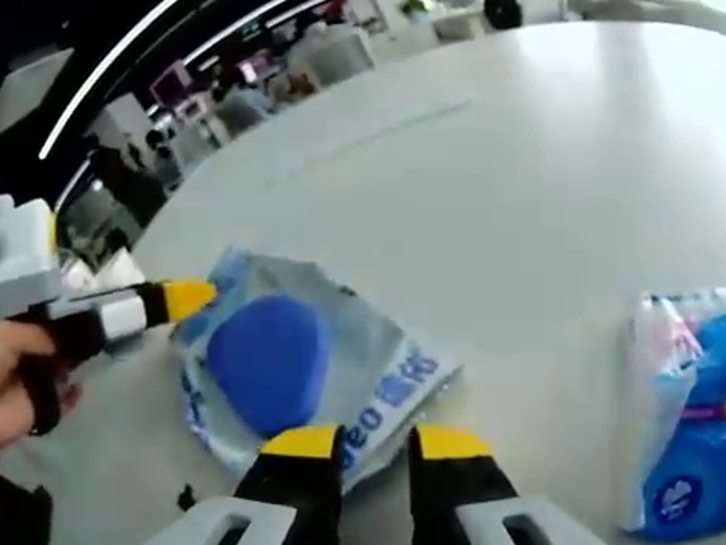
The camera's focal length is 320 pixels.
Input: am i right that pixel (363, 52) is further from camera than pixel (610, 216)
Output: yes
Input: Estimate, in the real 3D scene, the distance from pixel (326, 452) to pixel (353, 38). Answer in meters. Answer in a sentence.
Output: It comes to 2.135m.
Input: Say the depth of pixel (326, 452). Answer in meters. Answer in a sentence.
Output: Its depth is about 0.084m.
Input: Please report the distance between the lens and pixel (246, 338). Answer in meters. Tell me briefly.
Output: Somewhere near 0.187m.
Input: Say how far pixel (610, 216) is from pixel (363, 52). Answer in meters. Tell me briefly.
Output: About 2.040m apart.
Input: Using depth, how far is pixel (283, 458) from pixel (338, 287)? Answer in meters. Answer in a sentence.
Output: They're about 0.116m apart.
